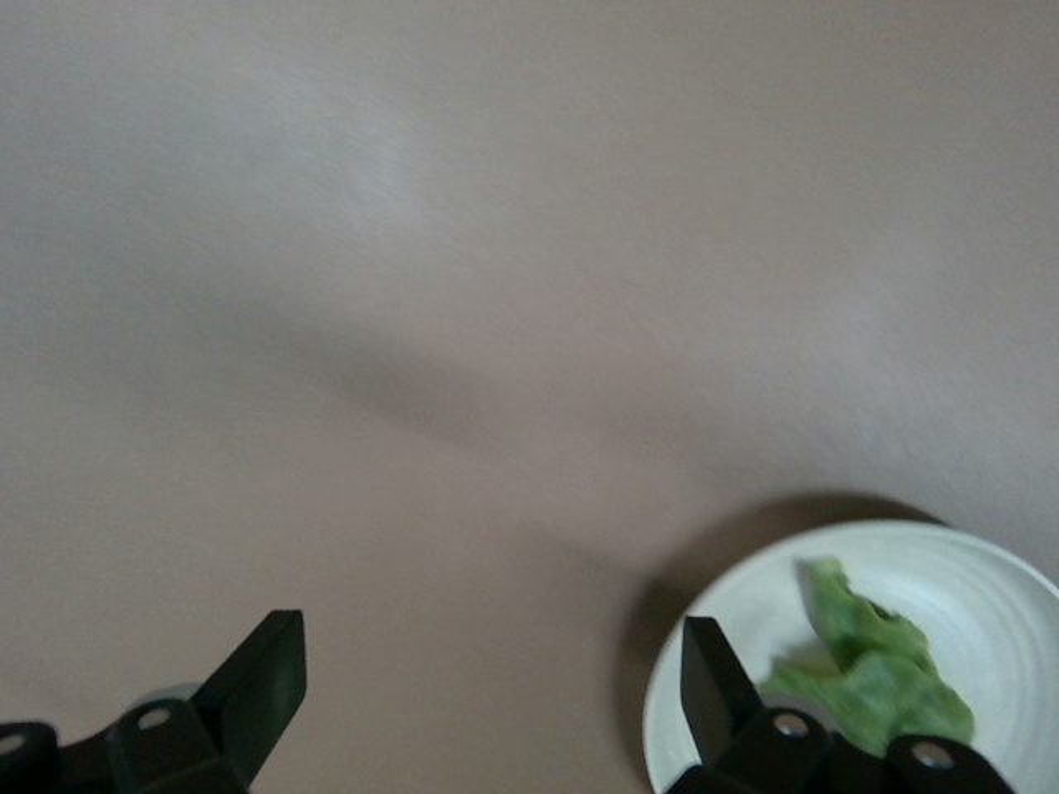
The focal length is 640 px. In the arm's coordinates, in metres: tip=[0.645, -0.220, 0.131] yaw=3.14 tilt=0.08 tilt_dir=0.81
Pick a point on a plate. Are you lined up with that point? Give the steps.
Plate: at (983, 607)
Spot straight below the gripper: (527, 497)
Gap right in the image ≈ 0.199 m
Gap up in the image ≈ -0.048 m
Image right, in the arm's axes = (cos(yaw), sin(yaw)) = (cos(3.14), sin(3.14)) = (-1.000, 0.002)
Image up, in the arm's axes = (-sin(yaw), cos(yaw)) = (-0.002, -1.000)
Move = gap right · image right + gap up · image up = 0.199 · (-1.000, 0.002) + (-0.048) · (-0.002, -1.000) = (-0.199, 0.048) m
New position = tip + move = (0.645, -0.220) + (-0.199, 0.048) = (0.446, -0.172) m
Distance to move = √((-0.199)² + 0.048²) = 0.205 m
Lined up (within 0.02 m)? 0.205 ≥ 0.02, so no
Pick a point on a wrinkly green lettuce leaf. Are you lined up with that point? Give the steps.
Wrinkly green lettuce leaf: at (887, 693)
Spot straight below the gripper: (527, 497)
Gap right in the image ≈ 0.157 m
Gap up in the image ≈ -0.084 m
Image right, in the arm's axes = (cos(yaw), sin(yaw)) = (cos(3.14), sin(3.14)) = (-1.000, 0.002)
Image up, in the arm's axes = (-sin(yaw), cos(yaw)) = (-0.002, -1.000)
Move = gap right · image right + gap up · image up = 0.157 · (-1.000, 0.002) + (-0.084) · (-0.002, -1.000) = (-0.157, 0.084) m
New position = tip + move = (0.645, -0.220) + (-0.157, 0.084) = (0.488, -0.136) m
Distance to move = √((-0.157)² + 0.084²) = 0.178 m
Lined up (within 0.02 m)? 0.178 ≥ 0.02, so no
